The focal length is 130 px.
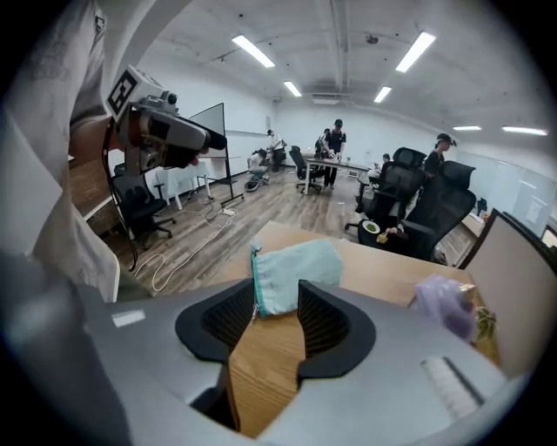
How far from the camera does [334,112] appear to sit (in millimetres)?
4133

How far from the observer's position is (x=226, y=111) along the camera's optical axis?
3046 mm

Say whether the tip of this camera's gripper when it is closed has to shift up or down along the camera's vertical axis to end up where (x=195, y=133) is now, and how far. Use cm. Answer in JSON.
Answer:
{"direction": "up", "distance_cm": 14.7}

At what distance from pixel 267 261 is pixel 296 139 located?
20.004 feet

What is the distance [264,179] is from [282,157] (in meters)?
2.031

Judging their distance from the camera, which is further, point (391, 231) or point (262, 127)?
point (262, 127)

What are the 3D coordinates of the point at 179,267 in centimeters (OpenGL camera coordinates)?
(-97.2, -49.7, -108.4)

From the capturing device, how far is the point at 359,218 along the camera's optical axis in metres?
2.077

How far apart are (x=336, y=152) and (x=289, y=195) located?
162.2 cm

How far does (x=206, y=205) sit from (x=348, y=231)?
2.492 metres

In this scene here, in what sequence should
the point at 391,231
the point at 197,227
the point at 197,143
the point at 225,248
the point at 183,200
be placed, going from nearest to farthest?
the point at 197,143 → the point at 391,231 → the point at 225,248 → the point at 197,227 → the point at 183,200

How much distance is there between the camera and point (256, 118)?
4.234 meters

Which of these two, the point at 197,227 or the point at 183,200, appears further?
the point at 183,200

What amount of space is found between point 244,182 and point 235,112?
2276 millimetres

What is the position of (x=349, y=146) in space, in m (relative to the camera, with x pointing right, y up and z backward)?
(2.881, 2.852, -4.496)

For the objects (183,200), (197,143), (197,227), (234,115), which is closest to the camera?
(197,143)

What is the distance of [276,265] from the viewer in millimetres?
262

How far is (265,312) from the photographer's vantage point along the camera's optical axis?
0.196 m

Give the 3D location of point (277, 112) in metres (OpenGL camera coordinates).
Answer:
(-0.012, 4.738, -4.987)

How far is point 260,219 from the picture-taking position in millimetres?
1997

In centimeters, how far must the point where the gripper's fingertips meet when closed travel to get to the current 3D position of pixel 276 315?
15.6

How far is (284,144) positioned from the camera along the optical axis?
4.697 metres

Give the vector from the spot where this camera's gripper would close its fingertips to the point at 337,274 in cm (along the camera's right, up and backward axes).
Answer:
(11.7, -5.2, -11.2)

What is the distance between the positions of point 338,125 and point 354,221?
2300mm

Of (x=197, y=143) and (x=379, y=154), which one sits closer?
(x=197, y=143)

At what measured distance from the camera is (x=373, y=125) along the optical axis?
373.4cm

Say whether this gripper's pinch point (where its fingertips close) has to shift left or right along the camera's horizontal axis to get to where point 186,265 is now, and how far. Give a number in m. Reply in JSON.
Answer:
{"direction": "left", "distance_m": 0.900}
